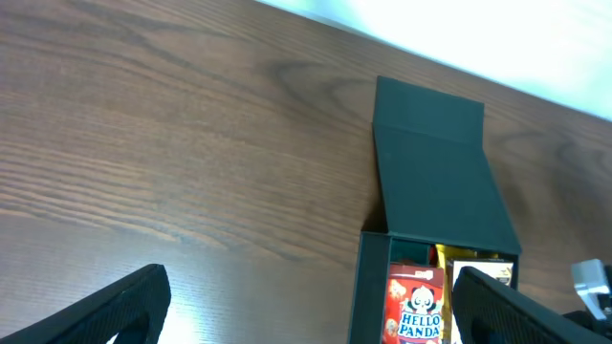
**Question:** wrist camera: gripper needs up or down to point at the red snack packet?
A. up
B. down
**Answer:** B.

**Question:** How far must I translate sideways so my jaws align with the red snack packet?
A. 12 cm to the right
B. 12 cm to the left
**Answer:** A.

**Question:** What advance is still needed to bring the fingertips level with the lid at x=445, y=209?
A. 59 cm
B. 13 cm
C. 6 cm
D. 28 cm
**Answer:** D.

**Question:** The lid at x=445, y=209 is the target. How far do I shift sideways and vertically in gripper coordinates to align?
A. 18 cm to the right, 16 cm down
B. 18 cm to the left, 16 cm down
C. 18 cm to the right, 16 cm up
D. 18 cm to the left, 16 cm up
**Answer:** A.

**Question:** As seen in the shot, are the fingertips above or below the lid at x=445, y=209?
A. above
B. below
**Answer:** B.

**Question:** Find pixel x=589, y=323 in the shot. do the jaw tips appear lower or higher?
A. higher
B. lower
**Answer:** A.

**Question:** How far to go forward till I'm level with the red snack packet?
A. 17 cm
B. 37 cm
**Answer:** A.

